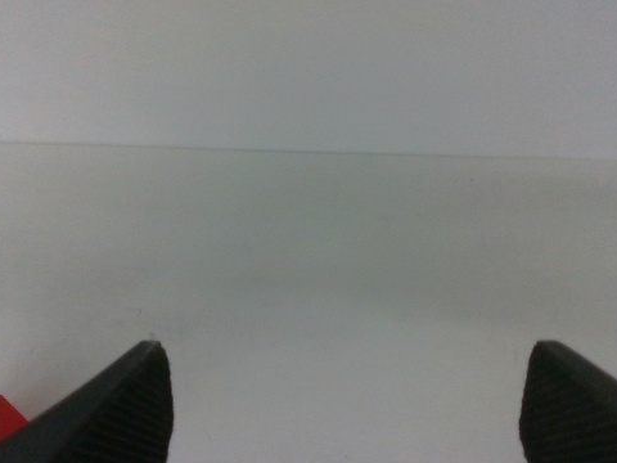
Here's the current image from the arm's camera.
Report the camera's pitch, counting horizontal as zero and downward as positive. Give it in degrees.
47

